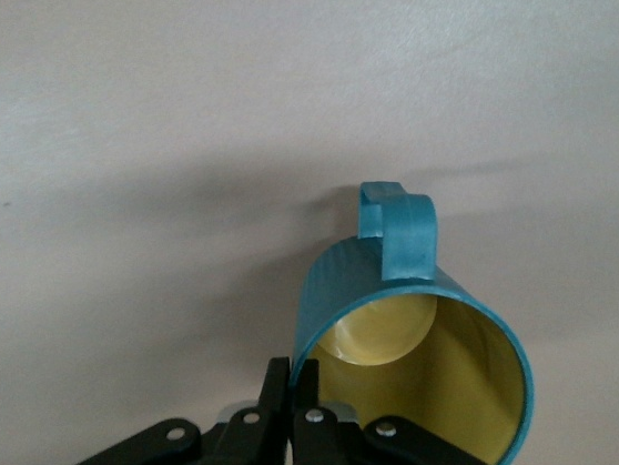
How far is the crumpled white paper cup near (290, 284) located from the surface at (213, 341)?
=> No crumpled white paper cup in view, so I can't say.
